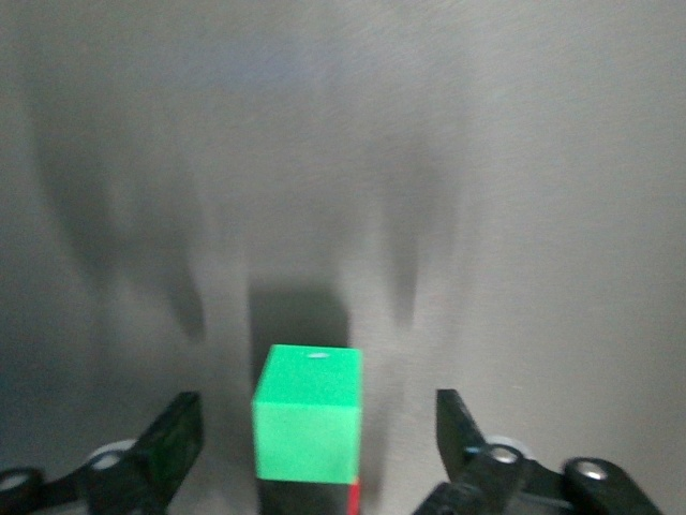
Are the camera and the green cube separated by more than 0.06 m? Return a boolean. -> true
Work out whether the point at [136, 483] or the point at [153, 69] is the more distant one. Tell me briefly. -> The point at [153, 69] is more distant.
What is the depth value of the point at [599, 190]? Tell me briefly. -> The depth is 0.171 m.
